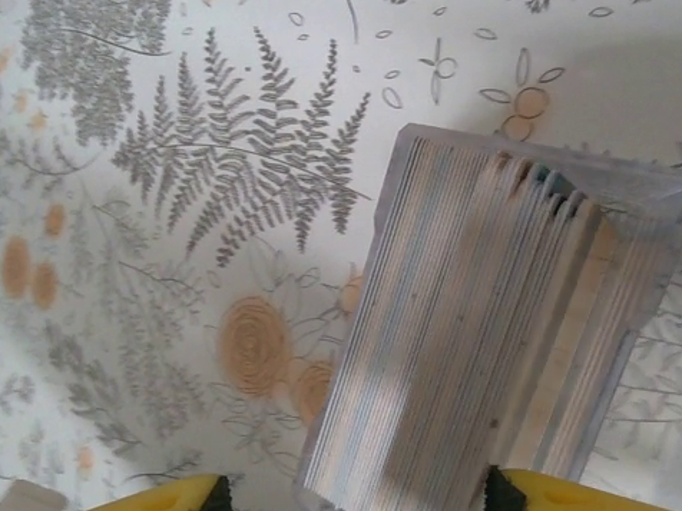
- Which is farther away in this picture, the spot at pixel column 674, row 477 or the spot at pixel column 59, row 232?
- The spot at pixel column 59, row 232 is more distant.
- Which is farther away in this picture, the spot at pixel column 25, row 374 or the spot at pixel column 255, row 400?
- The spot at pixel column 25, row 374 is more distant.
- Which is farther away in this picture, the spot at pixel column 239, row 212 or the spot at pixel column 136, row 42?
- The spot at pixel column 136, row 42 is more distant.
